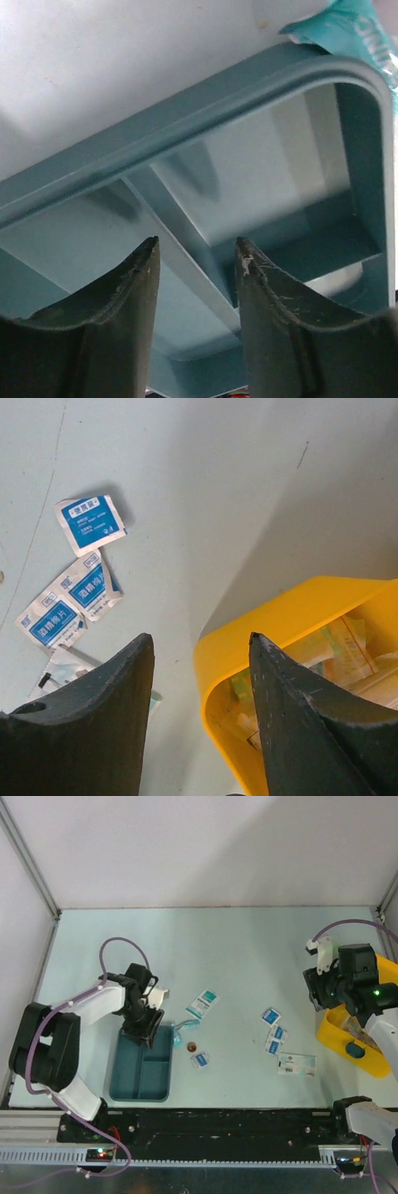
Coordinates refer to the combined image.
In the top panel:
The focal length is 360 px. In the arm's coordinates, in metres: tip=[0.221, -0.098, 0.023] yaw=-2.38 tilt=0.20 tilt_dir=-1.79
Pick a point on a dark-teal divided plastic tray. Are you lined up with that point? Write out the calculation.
Dark-teal divided plastic tray: at (178, 124)
Going straight down, the gripper lands at: (190, 221)
Error right in the picture ~ -0.005 m
Error up in the picture ~ 0.066 m
Picture right, in the arm's axes = (cos(yaw), sin(yaw)) = (cos(-2.38), sin(-2.38)) = (-0.724, -0.690)
Picture up, in the arm's axes = (-sin(yaw), cos(yaw)) = (0.690, -0.724)
Move = error right * picture right + error up * picture up = -0.005 * (-0.724, -0.690) + 0.066 * (0.690, -0.724) = (0.049, -0.044) m
New position = tip + move = (0.221, -0.098) + (0.049, -0.044) = (0.270, -0.142) m
Distance to move = sqrt(0.049**2 + (-0.044)**2) = 0.066 m
Lined up (within 0.02 m)? 0.066 >= 0.02, so no
